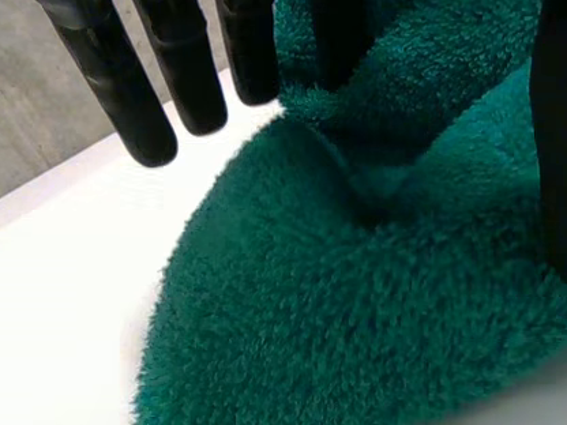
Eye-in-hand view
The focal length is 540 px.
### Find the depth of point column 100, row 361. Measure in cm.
19.3 centimeters

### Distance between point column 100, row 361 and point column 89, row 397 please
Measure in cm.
1.7 centimeters

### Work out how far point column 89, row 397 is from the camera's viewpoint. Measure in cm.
17.8 centimeters

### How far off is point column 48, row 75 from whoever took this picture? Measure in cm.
60.6 centimeters

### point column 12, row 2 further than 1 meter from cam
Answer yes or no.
No

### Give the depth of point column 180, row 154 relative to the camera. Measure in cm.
38.5 centimeters

